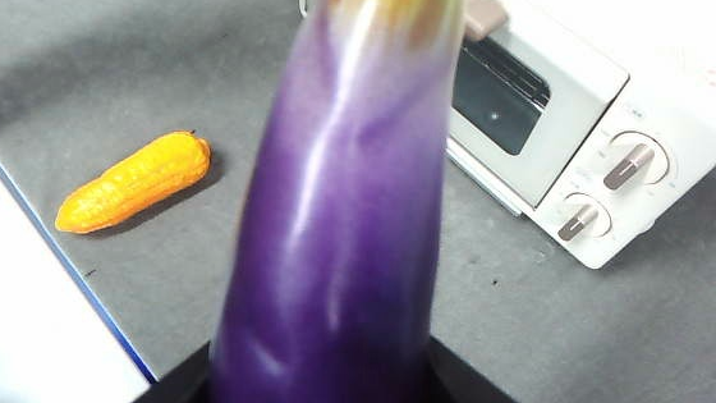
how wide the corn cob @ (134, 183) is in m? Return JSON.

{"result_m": 0.044}

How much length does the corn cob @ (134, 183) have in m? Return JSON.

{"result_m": 0.141}

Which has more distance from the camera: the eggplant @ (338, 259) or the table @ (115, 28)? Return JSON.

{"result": "table"}

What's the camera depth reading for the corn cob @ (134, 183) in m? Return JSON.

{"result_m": 0.471}

